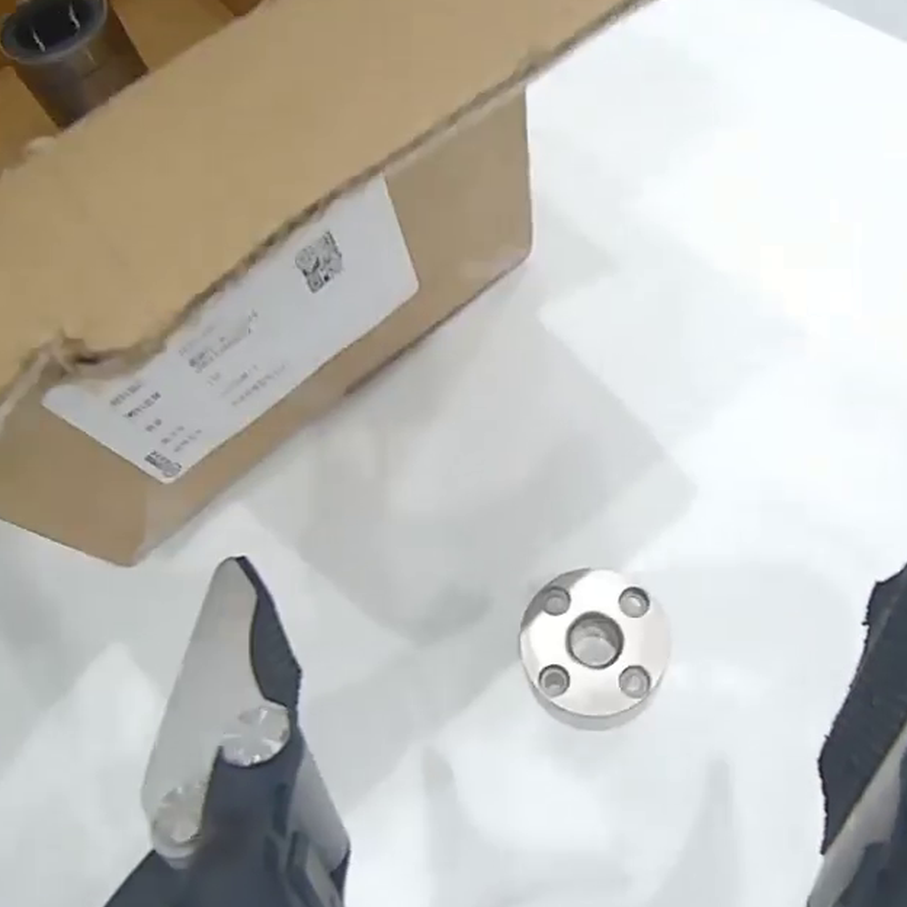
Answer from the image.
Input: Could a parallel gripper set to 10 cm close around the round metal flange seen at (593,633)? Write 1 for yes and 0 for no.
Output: 1
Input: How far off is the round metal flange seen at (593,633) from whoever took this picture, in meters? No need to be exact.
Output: ~0.27 m
